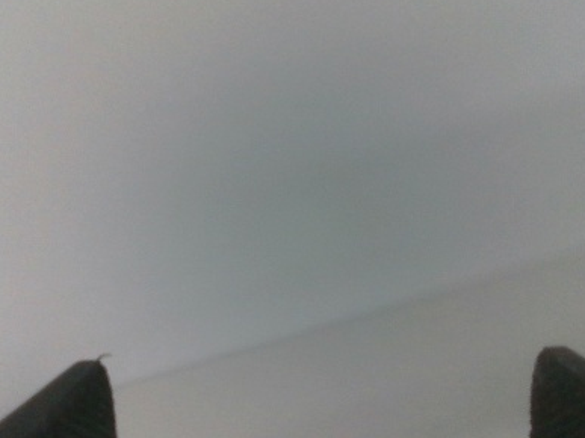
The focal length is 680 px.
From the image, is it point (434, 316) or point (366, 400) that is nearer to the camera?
point (366, 400)

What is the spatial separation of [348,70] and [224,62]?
0.105 meters

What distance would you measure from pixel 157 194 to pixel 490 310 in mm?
337

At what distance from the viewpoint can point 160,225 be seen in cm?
62.4

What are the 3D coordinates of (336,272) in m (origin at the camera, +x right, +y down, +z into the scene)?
(0.044, 0.054, 0.679)

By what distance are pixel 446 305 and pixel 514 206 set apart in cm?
12.0

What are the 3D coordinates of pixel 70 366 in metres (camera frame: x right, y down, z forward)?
(-0.217, 0.144, 0.674)

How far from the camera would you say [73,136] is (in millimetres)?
575

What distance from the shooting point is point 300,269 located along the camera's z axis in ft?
2.197

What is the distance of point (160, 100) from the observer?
1.880 ft

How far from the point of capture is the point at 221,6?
547 millimetres

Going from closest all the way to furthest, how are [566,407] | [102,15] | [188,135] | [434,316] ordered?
[566,407] → [102,15] → [188,135] → [434,316]

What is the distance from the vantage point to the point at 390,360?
639 mm

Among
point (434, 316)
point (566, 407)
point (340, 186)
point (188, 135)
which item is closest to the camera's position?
point (566, 407)

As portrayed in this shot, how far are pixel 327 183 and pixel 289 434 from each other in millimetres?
226

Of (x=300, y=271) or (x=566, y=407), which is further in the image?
(x=300, y=271)

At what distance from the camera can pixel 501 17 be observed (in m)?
0.585

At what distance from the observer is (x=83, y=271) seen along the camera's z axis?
633mm

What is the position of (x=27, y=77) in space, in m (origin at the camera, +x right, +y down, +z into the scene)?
(-0.208, -0.111, 0.548)

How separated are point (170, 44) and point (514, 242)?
1.280 feet

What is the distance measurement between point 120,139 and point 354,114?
20.3 cm

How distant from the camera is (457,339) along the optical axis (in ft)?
2.106
